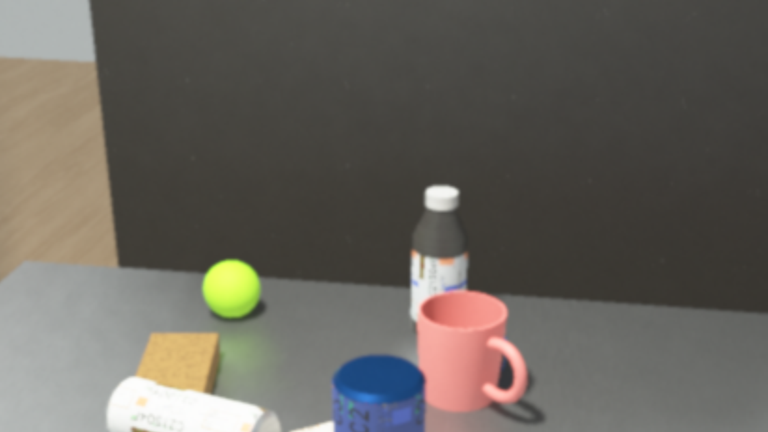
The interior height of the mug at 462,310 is 0.080 m.
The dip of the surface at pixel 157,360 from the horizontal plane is 0 degrees.
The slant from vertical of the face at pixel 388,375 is 90 degrees.
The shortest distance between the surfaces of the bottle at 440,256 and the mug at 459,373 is 0.065 m.
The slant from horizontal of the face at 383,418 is 90 degrees.
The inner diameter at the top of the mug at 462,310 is 0.073 m.
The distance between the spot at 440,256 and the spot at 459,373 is 0.149 m.
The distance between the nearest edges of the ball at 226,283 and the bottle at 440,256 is 0.156 m.
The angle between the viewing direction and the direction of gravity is 69 degrees.
